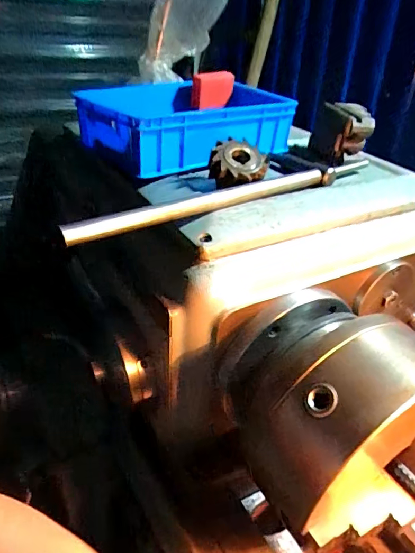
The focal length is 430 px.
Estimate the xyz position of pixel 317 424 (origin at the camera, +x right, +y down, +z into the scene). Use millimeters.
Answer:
(97, 130, 374)

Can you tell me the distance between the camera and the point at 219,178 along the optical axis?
53.3 cm

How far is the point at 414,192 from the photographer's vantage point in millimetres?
614

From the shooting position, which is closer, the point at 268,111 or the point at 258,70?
the point at 268,111

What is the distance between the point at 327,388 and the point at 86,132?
48.9 centimetres

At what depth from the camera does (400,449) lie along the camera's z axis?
1.310 feet

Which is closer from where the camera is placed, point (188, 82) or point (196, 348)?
point (196, 348)

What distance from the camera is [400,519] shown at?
14.99 inches

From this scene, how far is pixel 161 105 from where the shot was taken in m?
0.698

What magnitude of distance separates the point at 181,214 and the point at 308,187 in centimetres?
20.3

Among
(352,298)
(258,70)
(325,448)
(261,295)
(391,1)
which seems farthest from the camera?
(258,70)

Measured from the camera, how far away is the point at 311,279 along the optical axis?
50.8 cm

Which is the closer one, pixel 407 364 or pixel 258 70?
pixel 407 364

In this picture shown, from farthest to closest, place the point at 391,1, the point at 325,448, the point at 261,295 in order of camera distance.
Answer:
the point at 391,1, the point at 261,295, the point at 325,448

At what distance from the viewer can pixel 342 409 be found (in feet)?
1.205

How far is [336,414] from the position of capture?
14.50 inches

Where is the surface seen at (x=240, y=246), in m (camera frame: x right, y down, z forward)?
(0.037, -0.034, 0.478)

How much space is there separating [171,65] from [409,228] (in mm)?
477

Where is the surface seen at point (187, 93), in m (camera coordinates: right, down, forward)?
(-0.033, -0.300, 0.696)

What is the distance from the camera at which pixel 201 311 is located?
1.494ft

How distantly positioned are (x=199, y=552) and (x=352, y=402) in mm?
307

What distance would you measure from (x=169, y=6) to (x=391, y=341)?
0.523m

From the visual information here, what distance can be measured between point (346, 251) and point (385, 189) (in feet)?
0.442
